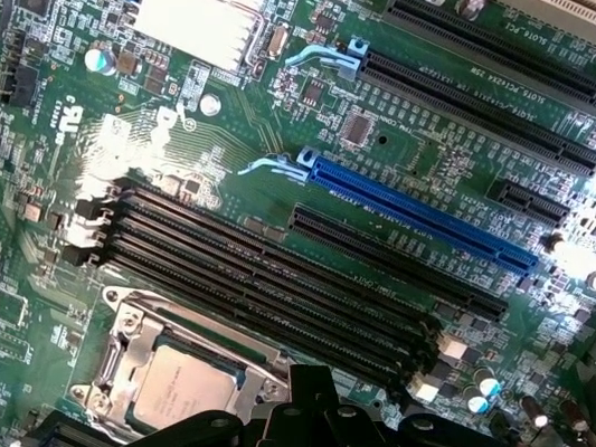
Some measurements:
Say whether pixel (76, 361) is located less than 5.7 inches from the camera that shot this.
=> no
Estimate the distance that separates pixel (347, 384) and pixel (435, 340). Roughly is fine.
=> About 2 inches, straight-line.
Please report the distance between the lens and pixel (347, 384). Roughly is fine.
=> 7 inches, roughly.
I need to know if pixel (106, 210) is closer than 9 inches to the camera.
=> yes
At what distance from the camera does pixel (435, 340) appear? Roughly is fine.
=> Its depth is about 7 inches.
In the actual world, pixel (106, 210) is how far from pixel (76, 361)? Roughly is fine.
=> Best guess: 3 inches.
